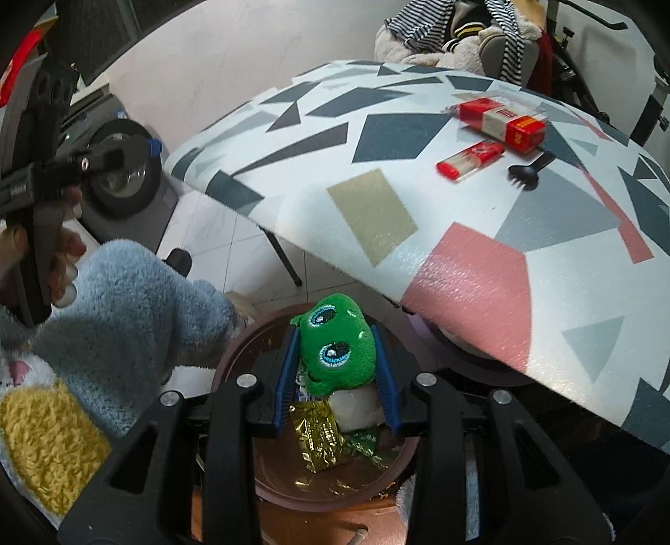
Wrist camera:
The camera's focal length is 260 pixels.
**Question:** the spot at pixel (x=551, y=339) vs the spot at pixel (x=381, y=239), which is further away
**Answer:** spot at pixel (x=381, y=239)

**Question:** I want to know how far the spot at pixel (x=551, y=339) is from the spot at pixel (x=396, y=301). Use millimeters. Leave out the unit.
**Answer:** 98

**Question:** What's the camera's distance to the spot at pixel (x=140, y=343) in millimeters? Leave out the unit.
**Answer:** 246

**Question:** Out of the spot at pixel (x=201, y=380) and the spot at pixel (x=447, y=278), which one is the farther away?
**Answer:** spot at pixel (x=201, y=380)

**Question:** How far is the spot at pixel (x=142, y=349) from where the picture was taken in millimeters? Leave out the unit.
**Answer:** 247

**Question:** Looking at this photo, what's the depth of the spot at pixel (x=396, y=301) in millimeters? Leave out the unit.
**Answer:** 148

